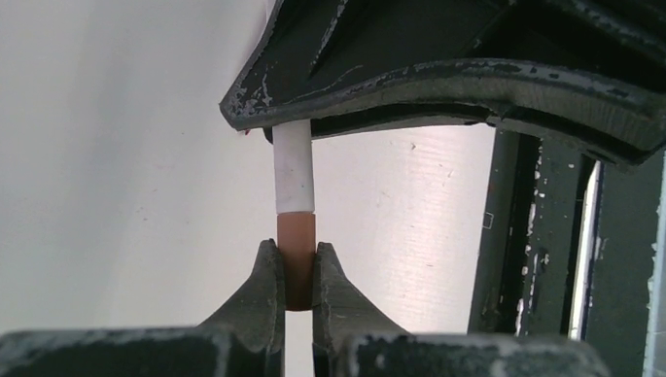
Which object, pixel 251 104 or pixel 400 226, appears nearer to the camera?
pixel 251 104

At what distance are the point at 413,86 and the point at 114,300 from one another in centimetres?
27.3

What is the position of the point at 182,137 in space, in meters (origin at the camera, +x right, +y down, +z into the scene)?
(-0.112, -0.038, 0.305)

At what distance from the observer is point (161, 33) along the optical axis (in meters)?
0.310

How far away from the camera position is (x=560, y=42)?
0.085 m

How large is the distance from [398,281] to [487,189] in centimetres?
10.9

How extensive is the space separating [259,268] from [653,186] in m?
0.403

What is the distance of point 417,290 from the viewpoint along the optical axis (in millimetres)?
332

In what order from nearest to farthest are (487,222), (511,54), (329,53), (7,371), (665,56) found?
(7,371) < (665,56) < (511,54) < (329,53) < (487,222)

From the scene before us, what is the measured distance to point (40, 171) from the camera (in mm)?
282

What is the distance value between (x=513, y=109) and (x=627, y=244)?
0.334 metres

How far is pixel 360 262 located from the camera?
32.4 centimetres

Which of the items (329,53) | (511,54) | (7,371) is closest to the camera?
(7,371)

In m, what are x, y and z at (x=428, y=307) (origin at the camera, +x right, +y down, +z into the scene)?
(0.075, 0.094, 0.332)

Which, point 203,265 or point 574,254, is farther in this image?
point 574,254

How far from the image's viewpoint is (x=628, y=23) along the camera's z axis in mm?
73

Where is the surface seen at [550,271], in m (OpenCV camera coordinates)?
(0.180, 0.069, 0.355)

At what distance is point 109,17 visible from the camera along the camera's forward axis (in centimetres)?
30.3

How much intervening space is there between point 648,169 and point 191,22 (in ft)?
1.330

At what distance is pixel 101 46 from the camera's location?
0.300m

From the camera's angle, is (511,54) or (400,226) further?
(400,226)

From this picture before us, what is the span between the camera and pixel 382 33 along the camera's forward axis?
0.364 ft

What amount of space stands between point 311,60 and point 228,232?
0.682ft
